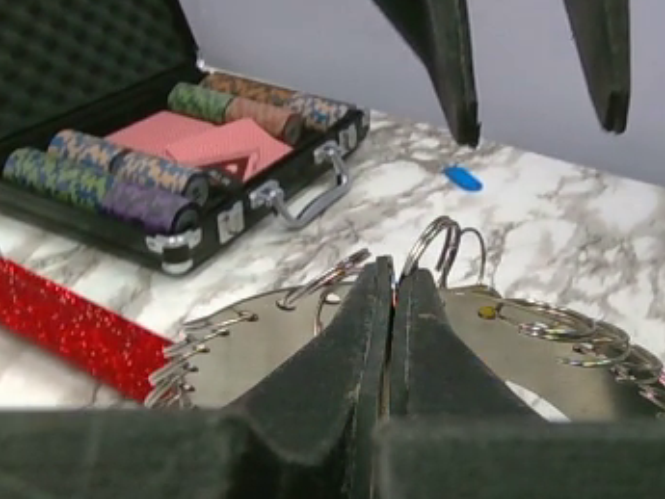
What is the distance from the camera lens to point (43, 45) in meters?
0.713

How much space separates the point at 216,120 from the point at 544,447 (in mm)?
746

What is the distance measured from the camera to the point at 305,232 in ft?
2.096

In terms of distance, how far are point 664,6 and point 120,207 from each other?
1.729 feet

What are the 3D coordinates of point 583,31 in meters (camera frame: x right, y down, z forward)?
(0.059, -0.051, 0.168)

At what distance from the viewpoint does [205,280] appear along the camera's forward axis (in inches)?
22.78

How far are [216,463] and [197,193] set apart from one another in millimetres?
600

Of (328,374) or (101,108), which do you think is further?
(101,108)

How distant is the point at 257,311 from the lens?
17.5 cm

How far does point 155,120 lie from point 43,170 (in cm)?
15.4

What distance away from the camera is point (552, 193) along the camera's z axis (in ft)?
2.307

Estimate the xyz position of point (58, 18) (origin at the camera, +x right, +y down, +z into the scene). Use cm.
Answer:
(-25.4, -21.7, 72.5)

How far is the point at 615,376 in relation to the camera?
157 millimetres

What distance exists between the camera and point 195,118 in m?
0.765

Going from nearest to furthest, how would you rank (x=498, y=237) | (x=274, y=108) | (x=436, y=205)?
(x=498, y=237) → (x=436, y=205) → (x=274, y=108)

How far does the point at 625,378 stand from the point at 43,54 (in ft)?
2.216

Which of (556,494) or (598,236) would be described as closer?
(556,494)

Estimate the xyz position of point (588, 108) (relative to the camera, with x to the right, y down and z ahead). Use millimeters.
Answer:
(272, -149, 768)

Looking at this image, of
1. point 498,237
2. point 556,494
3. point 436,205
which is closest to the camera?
point 556,494

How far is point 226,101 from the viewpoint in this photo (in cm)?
75.5

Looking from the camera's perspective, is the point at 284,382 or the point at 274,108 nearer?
the point at 284,382

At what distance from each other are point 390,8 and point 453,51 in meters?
0.046

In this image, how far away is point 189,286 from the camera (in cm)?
57.4
